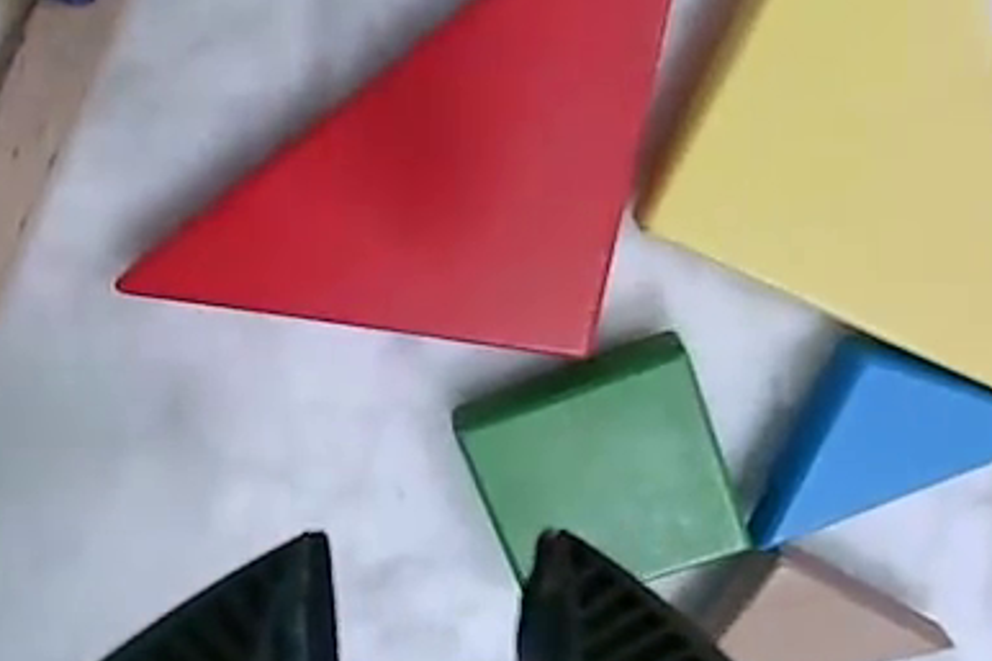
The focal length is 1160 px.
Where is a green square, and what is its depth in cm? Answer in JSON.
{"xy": [597, 451], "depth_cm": 16.8}
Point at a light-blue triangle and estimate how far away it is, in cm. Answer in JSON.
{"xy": [890, 425], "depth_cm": 16.6}
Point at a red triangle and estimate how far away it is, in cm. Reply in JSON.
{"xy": [451, 207], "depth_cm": 15.5}
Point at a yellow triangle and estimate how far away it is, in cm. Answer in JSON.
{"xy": [844, 168], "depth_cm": 15.2}
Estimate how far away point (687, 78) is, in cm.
15.6
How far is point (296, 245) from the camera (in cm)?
15.8
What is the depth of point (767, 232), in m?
0.15
